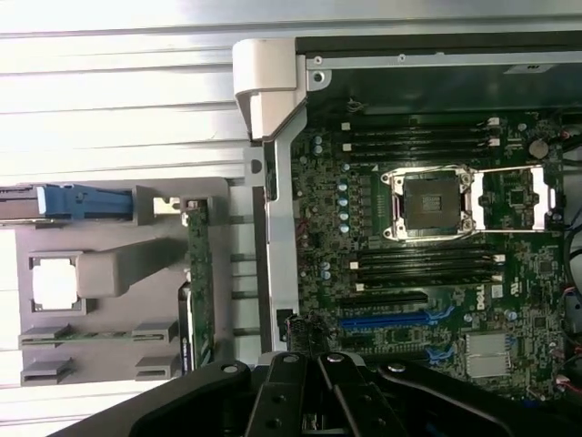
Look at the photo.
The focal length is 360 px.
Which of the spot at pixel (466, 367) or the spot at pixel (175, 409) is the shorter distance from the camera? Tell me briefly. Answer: That would be the spot at pixel (175, 409).
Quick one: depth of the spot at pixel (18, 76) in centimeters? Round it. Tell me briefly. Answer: I'd estimate 37cm.
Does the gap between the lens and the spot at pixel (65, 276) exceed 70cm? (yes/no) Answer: no
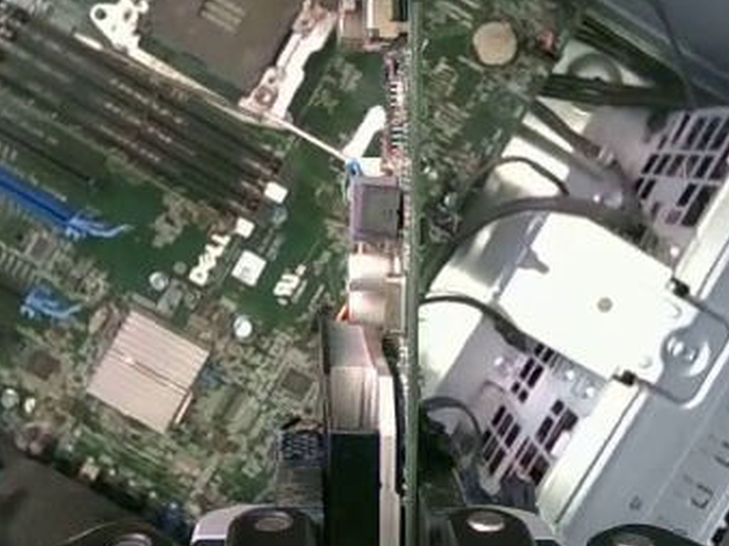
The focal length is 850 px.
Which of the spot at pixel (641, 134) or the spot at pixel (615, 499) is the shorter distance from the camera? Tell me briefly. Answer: That would be the spot at pixel (615, 499).
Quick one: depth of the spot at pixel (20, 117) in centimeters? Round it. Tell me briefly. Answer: I'd estimate 37cm.
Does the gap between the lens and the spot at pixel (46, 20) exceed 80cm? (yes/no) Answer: no
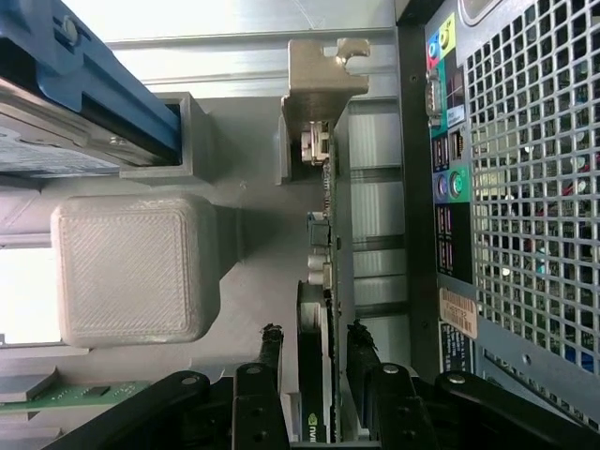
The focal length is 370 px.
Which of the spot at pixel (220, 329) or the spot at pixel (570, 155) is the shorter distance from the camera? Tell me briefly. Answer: That would be the spot at pixel (570, 155).
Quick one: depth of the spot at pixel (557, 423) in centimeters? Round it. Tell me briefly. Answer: I'd estimate 8cm.
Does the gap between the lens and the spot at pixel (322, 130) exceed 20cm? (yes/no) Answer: no
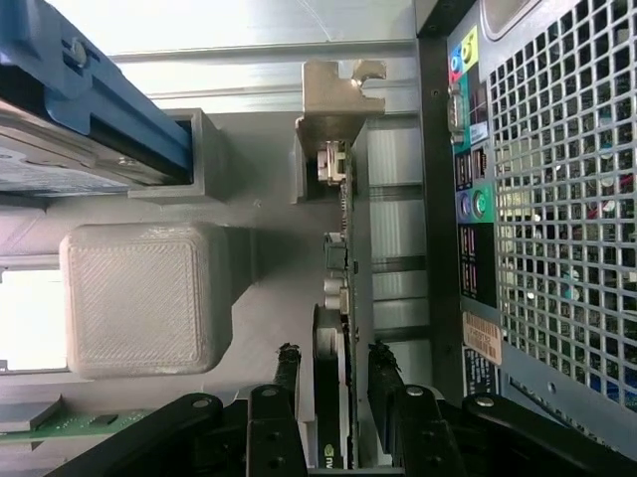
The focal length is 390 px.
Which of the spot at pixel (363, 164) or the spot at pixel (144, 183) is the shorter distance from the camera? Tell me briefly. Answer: That would be the spot at pixel (144, 183).
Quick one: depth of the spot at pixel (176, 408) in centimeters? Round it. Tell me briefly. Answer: I'd estimate 9cm.
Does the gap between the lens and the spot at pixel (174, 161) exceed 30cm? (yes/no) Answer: no
